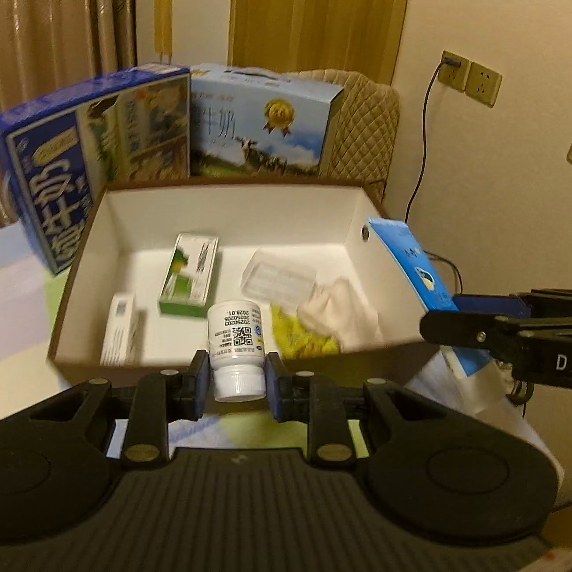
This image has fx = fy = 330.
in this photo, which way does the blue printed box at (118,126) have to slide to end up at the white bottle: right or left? right
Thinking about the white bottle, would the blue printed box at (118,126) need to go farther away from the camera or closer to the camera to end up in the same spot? closer
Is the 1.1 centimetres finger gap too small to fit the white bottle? yes
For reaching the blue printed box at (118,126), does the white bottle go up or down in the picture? up
